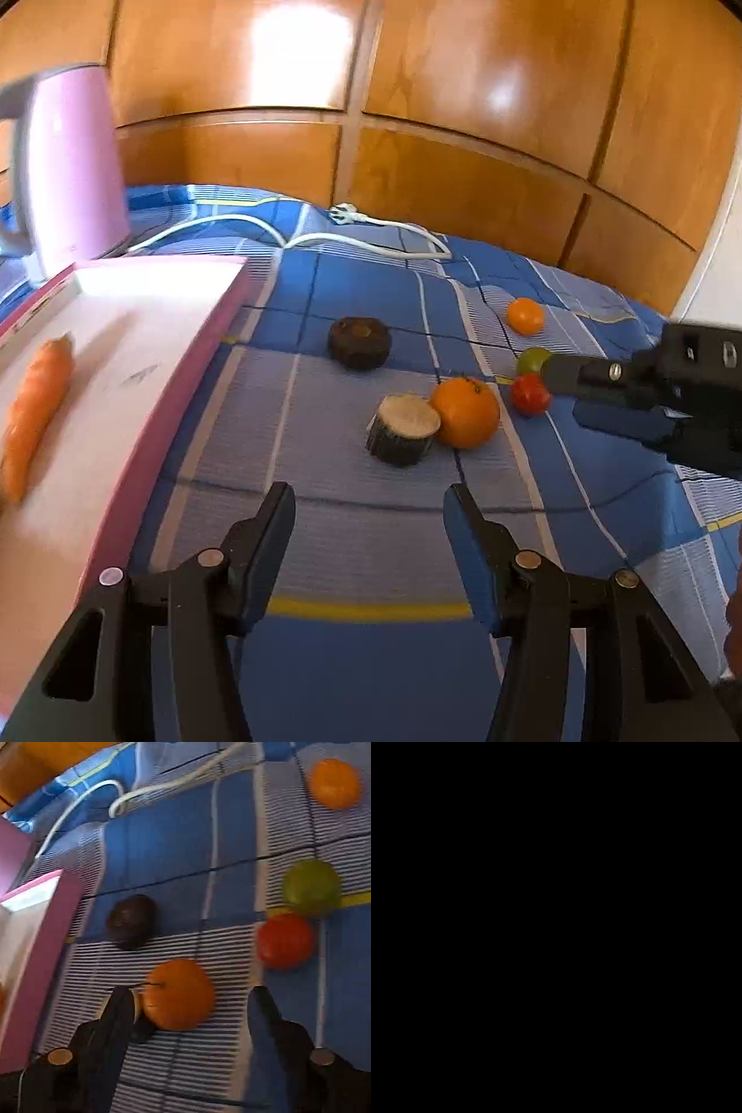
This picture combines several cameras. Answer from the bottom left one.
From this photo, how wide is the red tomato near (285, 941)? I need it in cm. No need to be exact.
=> 3 cm
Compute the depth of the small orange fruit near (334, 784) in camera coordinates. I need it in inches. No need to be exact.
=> 7 in
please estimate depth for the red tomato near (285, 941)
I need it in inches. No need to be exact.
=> 6 in
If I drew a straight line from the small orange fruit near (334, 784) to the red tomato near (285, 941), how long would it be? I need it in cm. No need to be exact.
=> 11 cm
